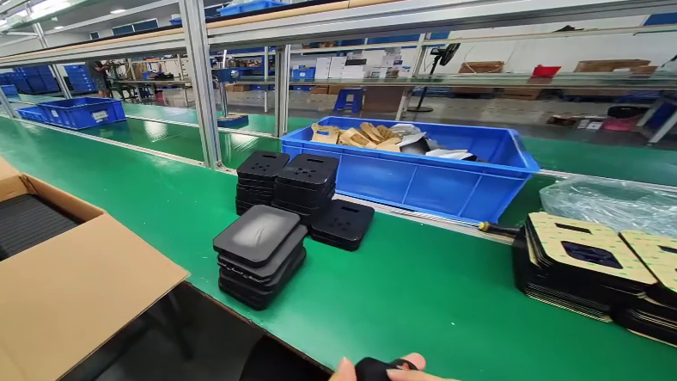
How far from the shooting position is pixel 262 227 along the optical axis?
414 mm

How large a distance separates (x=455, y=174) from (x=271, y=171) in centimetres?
34.7

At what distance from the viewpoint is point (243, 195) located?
1.786ft

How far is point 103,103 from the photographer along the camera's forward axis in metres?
1.16

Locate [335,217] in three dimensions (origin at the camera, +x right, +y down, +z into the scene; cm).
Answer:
(-1.2, 7.0, 57.0)

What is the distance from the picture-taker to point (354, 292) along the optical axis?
1.527ft

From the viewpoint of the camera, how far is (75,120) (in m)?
1.09

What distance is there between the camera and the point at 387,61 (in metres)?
3.77

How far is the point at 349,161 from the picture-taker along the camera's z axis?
67.3cm

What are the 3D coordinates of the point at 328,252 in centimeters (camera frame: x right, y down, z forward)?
(-2.3, 14.8, 53.6)

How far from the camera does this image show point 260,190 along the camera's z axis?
0.53m

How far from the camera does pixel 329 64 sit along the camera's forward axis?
390.9cm

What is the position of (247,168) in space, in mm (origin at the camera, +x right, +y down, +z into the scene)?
(-179, -57, 529)

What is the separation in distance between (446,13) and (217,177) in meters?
0.73
